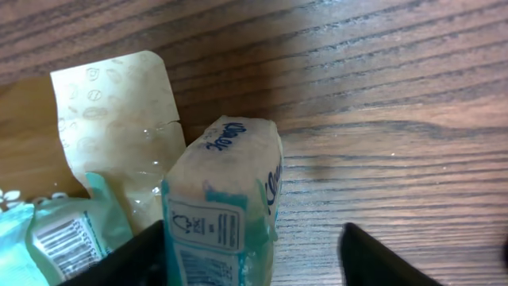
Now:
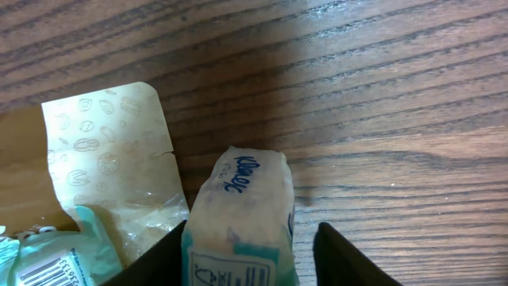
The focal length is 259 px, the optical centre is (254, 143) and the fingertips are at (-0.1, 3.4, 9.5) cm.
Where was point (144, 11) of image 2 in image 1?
out of view
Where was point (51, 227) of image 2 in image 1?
[63, 194]
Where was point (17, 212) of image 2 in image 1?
[30, 177]
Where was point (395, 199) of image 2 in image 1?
[395, 168]
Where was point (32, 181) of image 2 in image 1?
[44, 148]
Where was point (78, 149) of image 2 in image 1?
[87, 118]
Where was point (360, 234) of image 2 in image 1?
[361, 203]
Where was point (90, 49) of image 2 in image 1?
[97, 18]
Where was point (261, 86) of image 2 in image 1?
[265, 54]
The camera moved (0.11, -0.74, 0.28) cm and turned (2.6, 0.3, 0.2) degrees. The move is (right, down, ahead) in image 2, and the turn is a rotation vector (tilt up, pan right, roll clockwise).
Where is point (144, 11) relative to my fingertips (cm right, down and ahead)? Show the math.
Same point in image 1: out of view, so can't triangulate
Depth ≈ 8.5 cm
Right of the camera = (x − centre x) × depth / focal length = (144 − 254) × 8.5 / 259 = -3.6 cm
Down from the camera = (y − centre y) × depth / focal length = (11 − 143) × 8.5 / 259 = -4.3 cm
From the fingertips = (right, down, depth) − fingertips = (-3.6, -4.3, 8.5) − (-0.1, 3.4, 9.5) = (-3.5, -7.7, -1.0) cm
If I closed now, would that point be between the fingertips? no
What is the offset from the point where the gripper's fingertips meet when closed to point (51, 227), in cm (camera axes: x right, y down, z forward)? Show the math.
Same point in image 1: (63, 194)
Lens distortion: small
Corrected for the turn = (63, 194) rotated by (-2.6, -0.3, -0.2) degrees = (59, 207)
Disparity in y = 207 − 227 = -20 px
Pixels from centre = 207 − 143 = 64 px
Depth = (focal length × move down − pixels from centre × move ahead) / disparity = (259 × (-0.74) − 64 × 0.28) / (-20) = (-191.66 − 17.92) / (-20) = -209.58 / (-20) = 10.5 cm
Right of the camera = (x − centre x) × depth / focal length = (51 − 254) × 10.5 / 259 = -8.2 cm
Down from the camera = (y − centre y) × depth / focal length = (227 − 143) × 10.5 / 259 = 3.4 cm
From the fingertips = (right, down, depth) − fingertips = (-8.2, 3.4, 10.5) − (-0.1, 3.4, 9.5) = (-8.1, 0.0, 1.0) cm
If I closed now, would that point be between the fingertips? no
